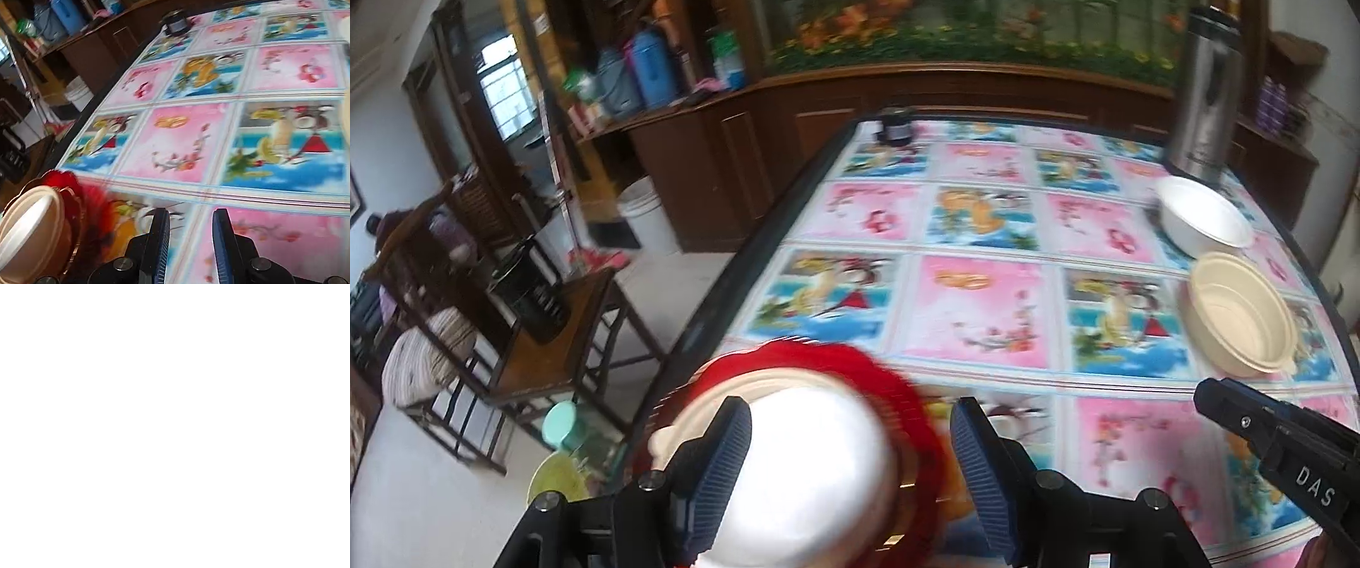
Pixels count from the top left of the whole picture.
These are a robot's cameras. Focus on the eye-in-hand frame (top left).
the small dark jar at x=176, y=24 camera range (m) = 0.574
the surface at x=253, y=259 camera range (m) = 0.076
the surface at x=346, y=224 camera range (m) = 0.164
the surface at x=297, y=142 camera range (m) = 0.243
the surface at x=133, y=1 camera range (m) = 1.371
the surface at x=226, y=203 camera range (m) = 0.232
